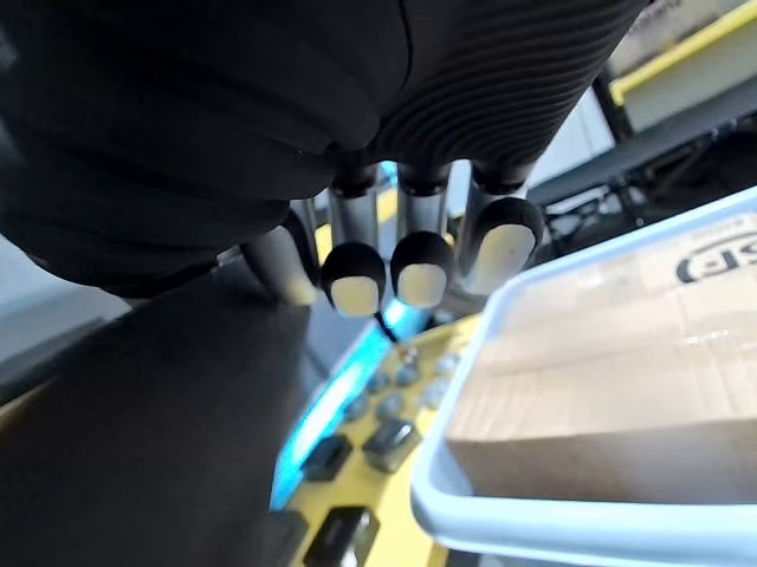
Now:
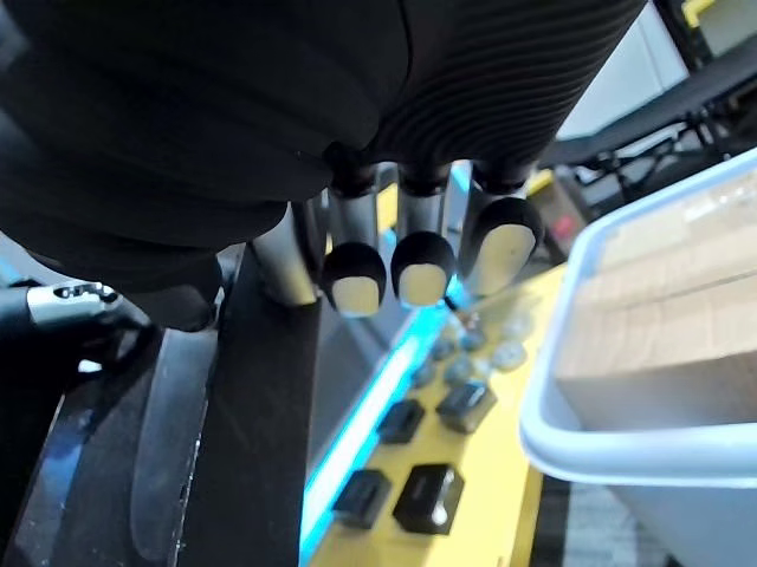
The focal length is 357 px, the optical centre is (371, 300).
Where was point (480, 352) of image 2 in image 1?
[412, 388]
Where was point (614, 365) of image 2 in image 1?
[491, 432]
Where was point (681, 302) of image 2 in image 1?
[554, 375]
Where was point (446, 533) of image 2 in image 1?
out of view
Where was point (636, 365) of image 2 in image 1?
[509, 435]
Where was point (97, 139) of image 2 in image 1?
on the gripper
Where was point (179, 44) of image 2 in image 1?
on the gripper
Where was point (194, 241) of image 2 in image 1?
on the gripper
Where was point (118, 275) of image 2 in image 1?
on the gripper
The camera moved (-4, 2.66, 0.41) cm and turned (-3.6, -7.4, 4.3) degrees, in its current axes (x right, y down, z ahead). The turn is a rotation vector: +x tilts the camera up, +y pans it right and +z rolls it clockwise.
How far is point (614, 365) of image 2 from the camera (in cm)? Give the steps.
Same point in image 1: (491, 432)
Lens distortion: small
Corrected for the turn = (491, 432) rotated by (3.6, 7.4, -4.3) degrees = (551, 402)
Disparity in x = 551 - 614 = -63 px
Pixels from centre = 551 - 371 = 180 px
Depth = (focal length × move right - pixels from centre × move ahead) / disparity = (357 × (-4) - 180 × 0.41) / (-63) = (-1428 - 73.8) / (-63) = -1501.8 / (-63) = 23.8 cm
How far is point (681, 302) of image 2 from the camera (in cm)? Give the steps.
Same point in image 1: (554, 375)
Lens distortion: small
Corrected for the turn = (554, 375) rotated by (3.6, 7.4, -4.3) degrees = (619, 340)
Disparity in x = 619 - 681 = -62 px
Pixels from centre = 619 - 371 = 248 px
Depth = (focal length × move right - pixels from centre × move ahead) / disparity = (357 × (-4) - 248 × 0.41) / (-62) = (-1428 - 101.68) / (-62) = -1529.68 / (-62) = 24.7 cm
